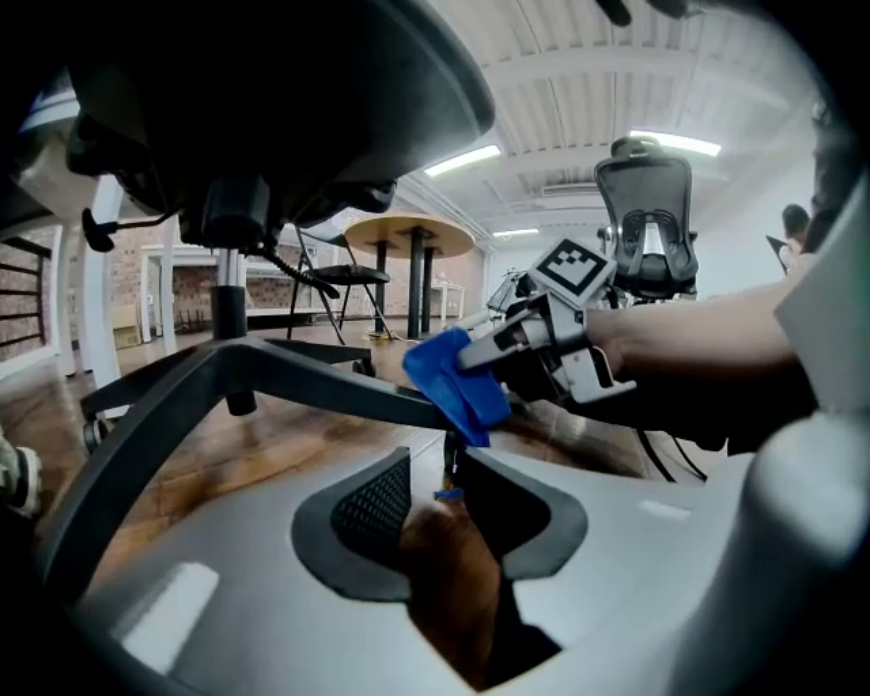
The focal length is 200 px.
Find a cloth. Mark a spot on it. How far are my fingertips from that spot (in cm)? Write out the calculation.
Where the fingertips would meet: at (449, 440), depth: about 11.0 cm
Cloth: at (456, 384), depth: about 22.4 cm
Ahead = object depth - fingertip depth = 22.4 - 11.0 = 11.4 cm
Right of the fingertips: about 1.5 cm
Down from the fingertips: about -1.2 cm
Total distance = sqrt(ahead^2 + right^2 + down^2) = sqrt(11.4^2 + 1.5^2 + (-1.2)^2) = 11.6 cm
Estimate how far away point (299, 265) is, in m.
0.907
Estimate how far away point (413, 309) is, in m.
1.374
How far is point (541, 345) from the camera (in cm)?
18.7
